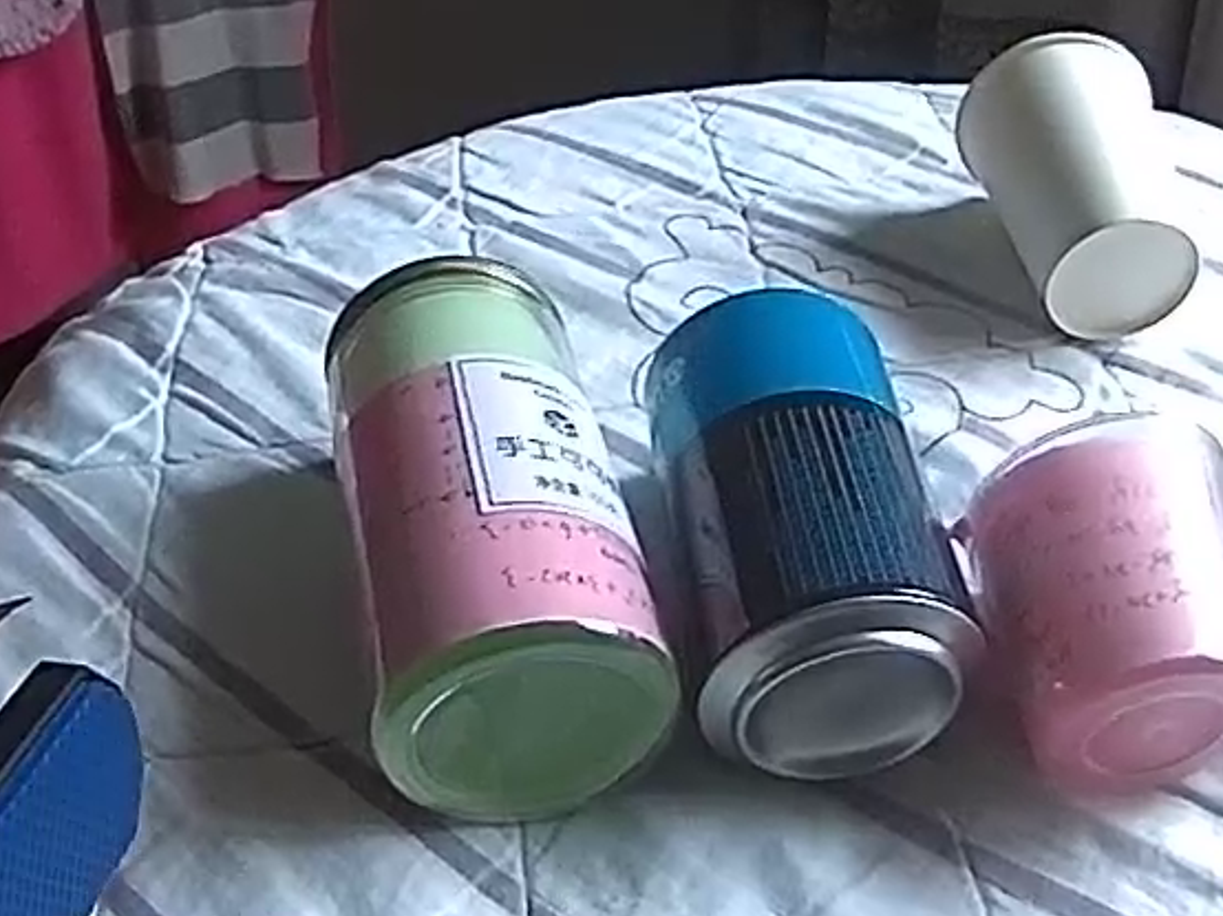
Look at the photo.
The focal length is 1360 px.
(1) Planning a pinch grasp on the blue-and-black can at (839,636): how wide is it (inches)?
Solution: 2.2 in or so.
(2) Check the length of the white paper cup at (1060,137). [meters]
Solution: I make the white paper cup at (1060,137) about 0.105 m.
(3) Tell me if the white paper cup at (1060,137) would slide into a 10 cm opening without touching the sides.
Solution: yes
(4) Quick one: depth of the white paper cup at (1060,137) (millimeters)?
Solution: I'd say 427 mm.
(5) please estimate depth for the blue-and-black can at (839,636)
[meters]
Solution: The camera is 0.273 m from the blue-and-black can at (839,636).
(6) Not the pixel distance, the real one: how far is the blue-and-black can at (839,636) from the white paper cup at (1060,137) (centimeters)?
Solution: roughly 21.4 cm
